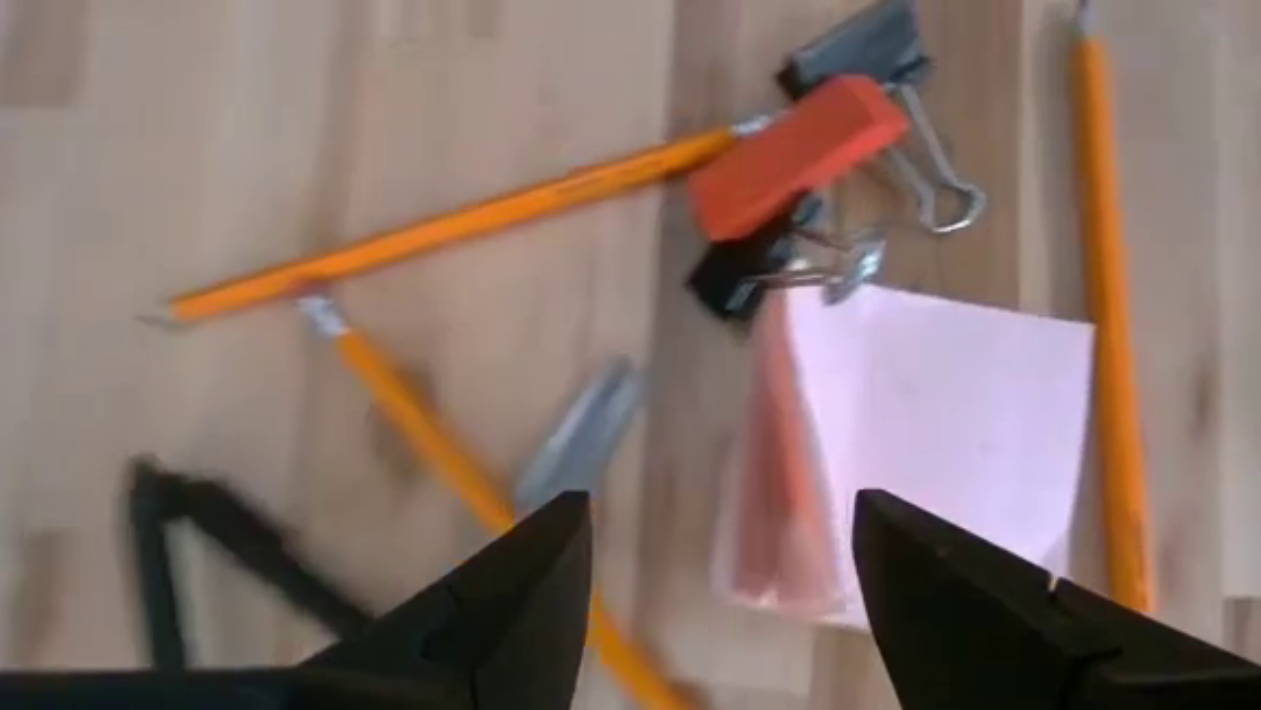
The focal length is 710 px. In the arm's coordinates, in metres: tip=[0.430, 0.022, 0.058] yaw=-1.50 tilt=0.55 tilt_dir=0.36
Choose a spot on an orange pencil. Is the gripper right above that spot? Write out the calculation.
Orange pencil: at (1117, 403)
Spot straight below the gripper: (756, 513)
Offset right in the image ≈ 0.082 m
Offset up in the image ≈ 0.024 m
Image right, in the arm's axes = (cos(yaw), sin(yaw)) = (cos(-1.50), sin(-1.50)) = (0.071, -0.997)
Image up, in the arm's axes = (-sin(yaw), cos(yaw)) = (0.997, 0.071)
Move = offset right * image right + offset up * image up = 0.082 * (0.071, -0.997) + 0.024 * (0.997, 0.071) = (0.030, -0.080) m
Goal = tip + move = (0.430, 0.022) + (0.030, -0.080) = (0.460, -0.058) m
Length of the move = sqrt(0.030^2 + (-0.080)^2) = 0.085 m
Lined up (within 0.02 m)? 0.085 >= 0.02, so no
